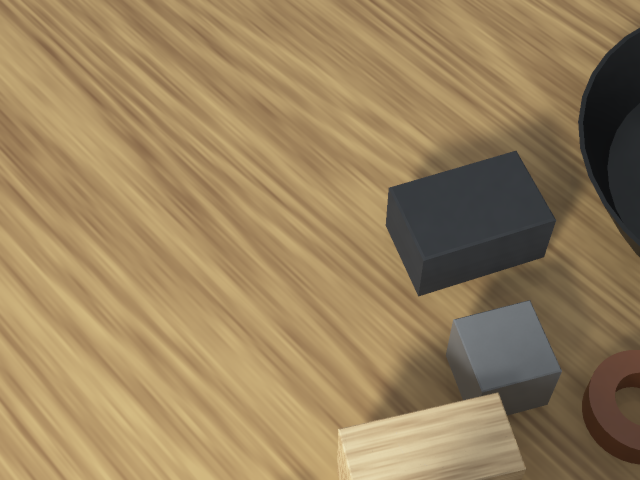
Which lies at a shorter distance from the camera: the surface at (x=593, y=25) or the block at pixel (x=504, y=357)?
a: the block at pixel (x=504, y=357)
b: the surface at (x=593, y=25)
a
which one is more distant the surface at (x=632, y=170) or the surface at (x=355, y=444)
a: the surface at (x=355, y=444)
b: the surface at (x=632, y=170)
b
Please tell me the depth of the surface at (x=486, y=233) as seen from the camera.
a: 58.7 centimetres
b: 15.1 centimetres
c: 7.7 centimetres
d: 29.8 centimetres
a
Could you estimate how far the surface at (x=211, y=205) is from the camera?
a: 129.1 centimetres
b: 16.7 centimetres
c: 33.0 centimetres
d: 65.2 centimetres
d
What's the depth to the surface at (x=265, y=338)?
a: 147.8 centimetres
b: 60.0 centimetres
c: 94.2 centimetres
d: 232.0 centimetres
b
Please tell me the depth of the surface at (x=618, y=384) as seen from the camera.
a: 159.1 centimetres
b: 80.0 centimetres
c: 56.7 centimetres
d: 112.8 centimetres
c
